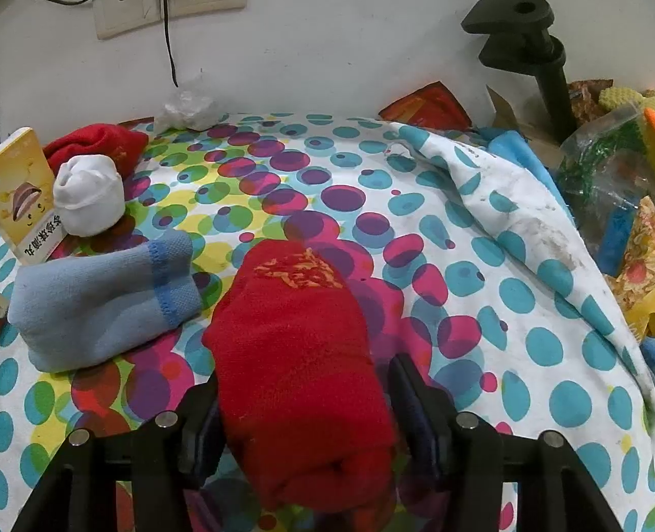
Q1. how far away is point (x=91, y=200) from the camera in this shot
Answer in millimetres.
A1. Depth: 136 millimetres.

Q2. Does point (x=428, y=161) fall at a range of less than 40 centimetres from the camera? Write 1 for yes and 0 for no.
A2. 1

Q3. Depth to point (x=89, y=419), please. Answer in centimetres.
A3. Looks like 9.6 centimetres.

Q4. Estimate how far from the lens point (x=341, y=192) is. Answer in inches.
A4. The camera is 7.9 inches from point (x=341, y=192).

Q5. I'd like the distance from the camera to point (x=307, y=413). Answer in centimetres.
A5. Looks like 7.1 centimetres.

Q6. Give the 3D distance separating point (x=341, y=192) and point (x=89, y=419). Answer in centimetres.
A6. My estimate is 19.3 centimetres.

